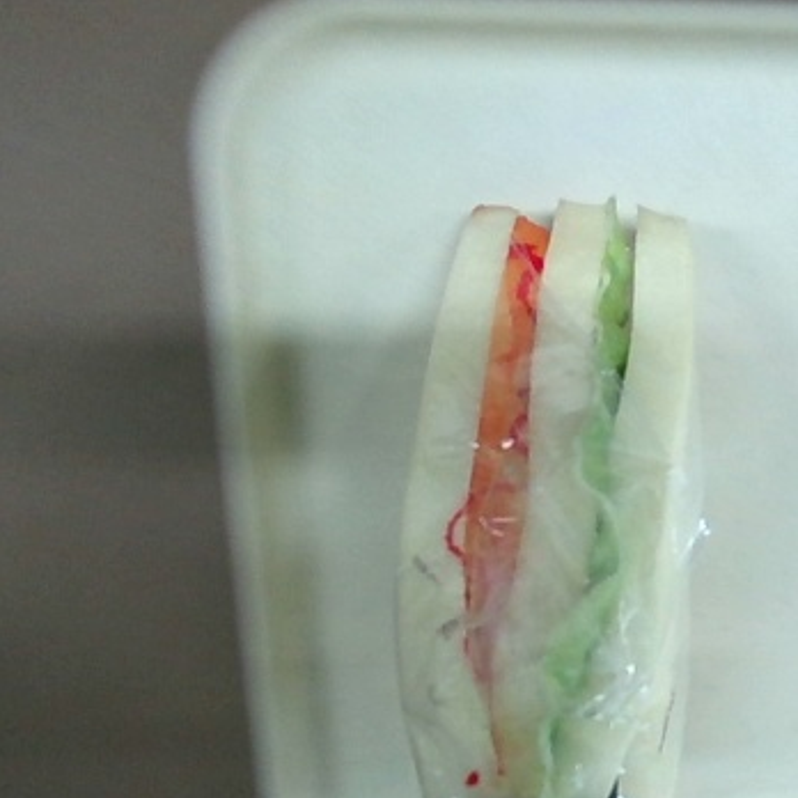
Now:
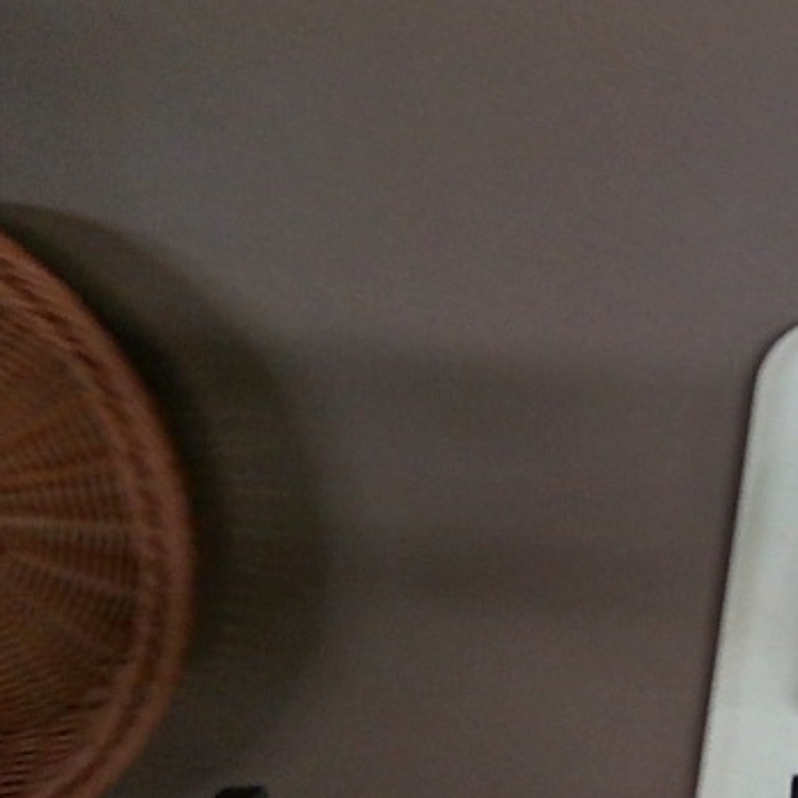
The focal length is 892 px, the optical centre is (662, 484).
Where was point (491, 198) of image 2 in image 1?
out of view
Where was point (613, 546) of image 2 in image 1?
[42, 522]
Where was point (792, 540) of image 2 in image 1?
[365, 464]
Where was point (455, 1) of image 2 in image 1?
out of view
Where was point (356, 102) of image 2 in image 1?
out of view
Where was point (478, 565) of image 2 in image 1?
out of view
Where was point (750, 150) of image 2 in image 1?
out of view
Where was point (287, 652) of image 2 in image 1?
out of view
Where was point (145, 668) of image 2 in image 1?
out of view
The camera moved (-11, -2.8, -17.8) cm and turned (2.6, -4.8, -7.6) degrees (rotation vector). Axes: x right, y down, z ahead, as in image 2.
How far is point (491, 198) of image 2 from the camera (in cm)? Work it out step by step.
Same point in image 1: out of view, so can't triangulate
Depth by eye ≈ 37.7 cm
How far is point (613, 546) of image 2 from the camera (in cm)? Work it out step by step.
Same point in image 1: (42, 522)
Lens distortion: small
Without the rotation = (42, 522) rotated by (-2.6, 4.8, 7.6) degrees = (144, 486)
Shift in x = 144 − 613 = -469 px
Pixels from centre = 144 − 662 = -518 px
Depth = (focal length × move right − pixels from centre × move ahead) ÷ shift = (892 × (-11) − (-518) × (-17.8)) ÷ (-469) = (-9812 − 9220.4) ÷ (-469) = -19032.4 ÷ (-469) = 40.6 cm
